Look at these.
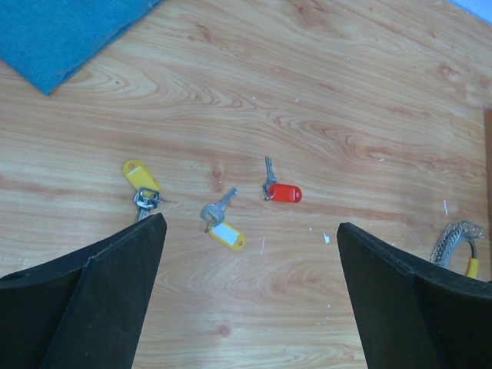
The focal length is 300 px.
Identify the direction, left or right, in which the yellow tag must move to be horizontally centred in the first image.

Right.

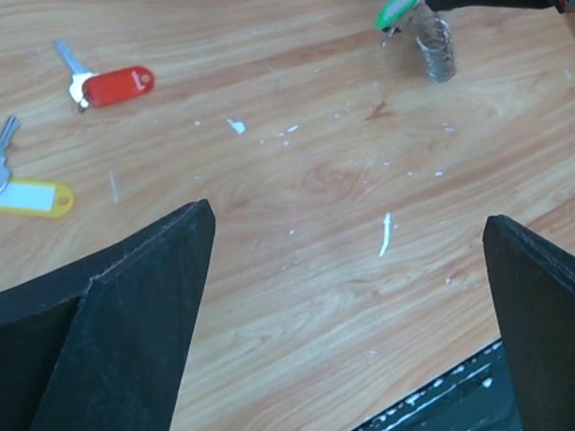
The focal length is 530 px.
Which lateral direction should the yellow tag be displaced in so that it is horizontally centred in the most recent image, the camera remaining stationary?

Right.

